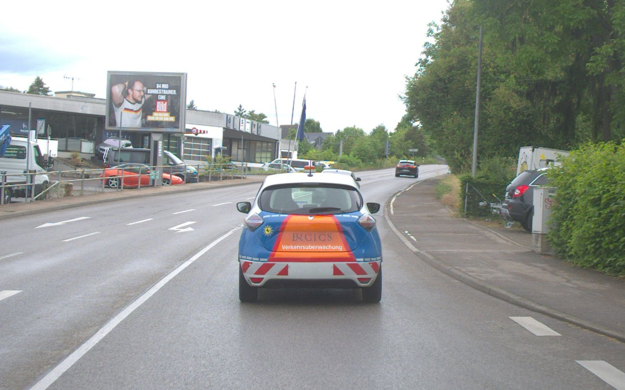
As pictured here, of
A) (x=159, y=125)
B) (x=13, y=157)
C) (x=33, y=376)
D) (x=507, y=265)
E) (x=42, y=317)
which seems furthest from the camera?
(x=159, y=125)

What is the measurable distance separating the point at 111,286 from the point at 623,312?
659 cm

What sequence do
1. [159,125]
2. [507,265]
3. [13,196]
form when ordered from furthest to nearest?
[159,125] → [13,196] → [507,265]

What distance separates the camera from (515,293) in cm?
1510

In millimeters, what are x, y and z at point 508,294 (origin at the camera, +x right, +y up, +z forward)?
(2436, -1224, 15306)

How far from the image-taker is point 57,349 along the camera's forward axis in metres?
11.0

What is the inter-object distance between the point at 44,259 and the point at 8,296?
17.9 ft

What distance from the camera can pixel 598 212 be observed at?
19.5 m

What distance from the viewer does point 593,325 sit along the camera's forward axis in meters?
12.3

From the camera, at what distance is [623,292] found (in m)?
15.8

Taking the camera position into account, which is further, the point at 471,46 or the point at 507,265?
the point at 471,46

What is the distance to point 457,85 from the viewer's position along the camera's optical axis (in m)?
66.3

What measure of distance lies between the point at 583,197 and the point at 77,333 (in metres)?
11.5

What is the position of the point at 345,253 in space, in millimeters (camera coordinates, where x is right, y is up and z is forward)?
(371, -648, 13727)

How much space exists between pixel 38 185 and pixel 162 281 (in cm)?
2190

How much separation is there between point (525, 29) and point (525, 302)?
24.5 metres

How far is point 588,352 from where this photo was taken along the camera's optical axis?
10780 millimetres

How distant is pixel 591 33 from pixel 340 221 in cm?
3253

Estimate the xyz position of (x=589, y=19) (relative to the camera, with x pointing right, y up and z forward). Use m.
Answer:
(8.45, 5.32, 37.57)

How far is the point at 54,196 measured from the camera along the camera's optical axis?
39.2 m

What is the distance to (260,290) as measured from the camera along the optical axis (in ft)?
45.0

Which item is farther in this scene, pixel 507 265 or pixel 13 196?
pixel 13 196

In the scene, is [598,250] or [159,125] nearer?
[598,250]
